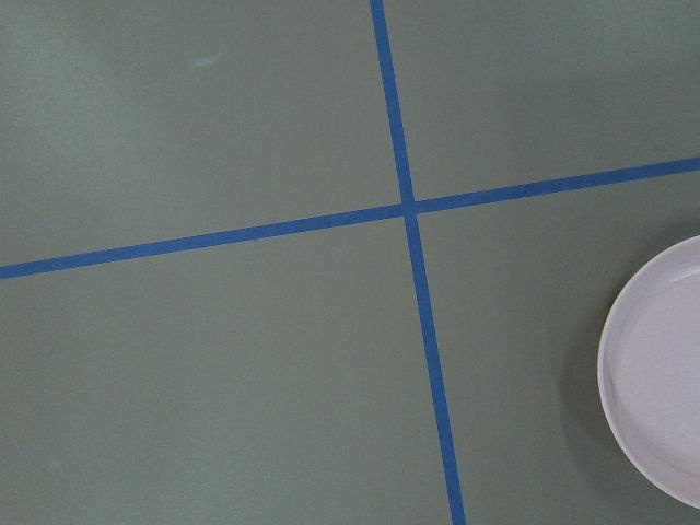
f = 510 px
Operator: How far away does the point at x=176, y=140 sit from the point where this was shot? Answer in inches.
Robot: 16 inches
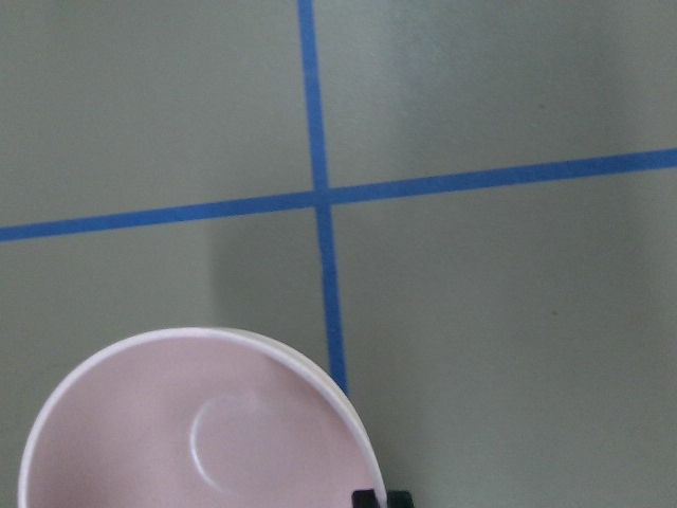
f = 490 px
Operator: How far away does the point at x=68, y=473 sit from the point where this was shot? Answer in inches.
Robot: 7 inches
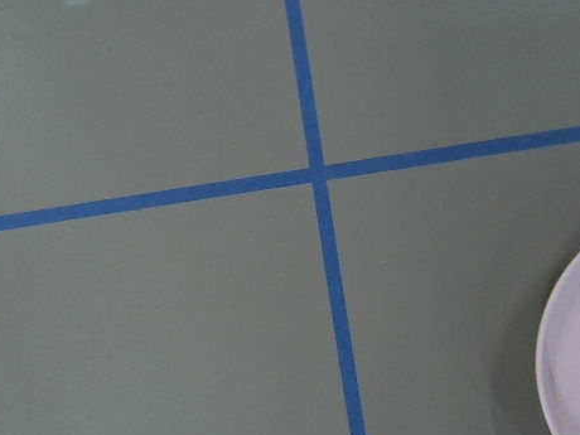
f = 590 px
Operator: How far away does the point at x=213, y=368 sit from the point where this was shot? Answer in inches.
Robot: 15 inches
